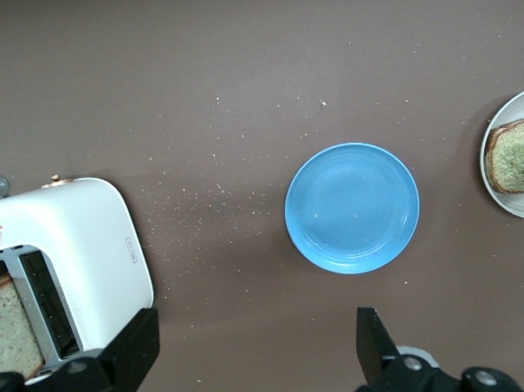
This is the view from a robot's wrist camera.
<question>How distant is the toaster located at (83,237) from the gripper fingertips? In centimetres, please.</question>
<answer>The toaster located at (83,237) is 30.6 cm away.</answer>
